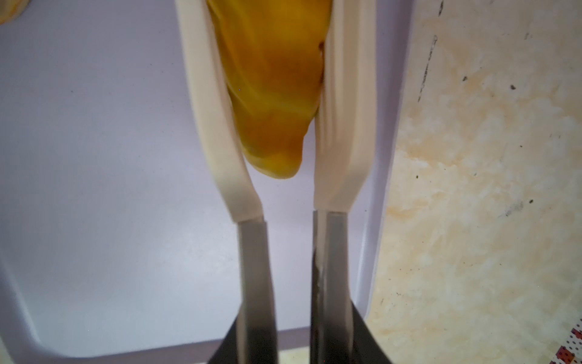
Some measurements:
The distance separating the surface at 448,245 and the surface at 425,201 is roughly 6 cm.
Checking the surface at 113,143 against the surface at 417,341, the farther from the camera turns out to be the surface at 417,341.
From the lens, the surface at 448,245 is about 20 cm away.
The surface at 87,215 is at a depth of 13 cm.
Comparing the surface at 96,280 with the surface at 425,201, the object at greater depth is the surface at 425,201.
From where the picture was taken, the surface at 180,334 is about 17 cm away.
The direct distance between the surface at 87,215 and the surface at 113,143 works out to 5 cm.
